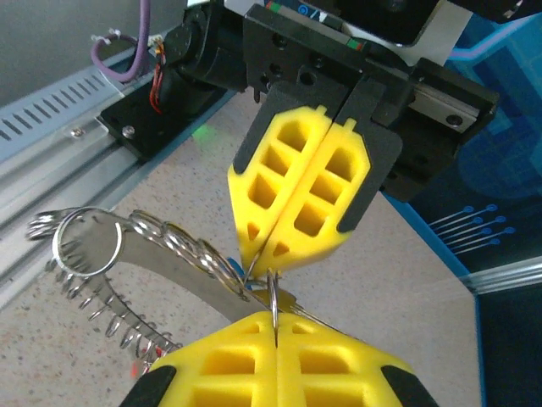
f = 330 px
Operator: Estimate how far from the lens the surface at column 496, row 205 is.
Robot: approx. 27.5 inches
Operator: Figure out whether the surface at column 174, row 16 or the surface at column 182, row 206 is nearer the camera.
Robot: the surface at column 182, row 206
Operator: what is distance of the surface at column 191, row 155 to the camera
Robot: approx. 16.4 inches
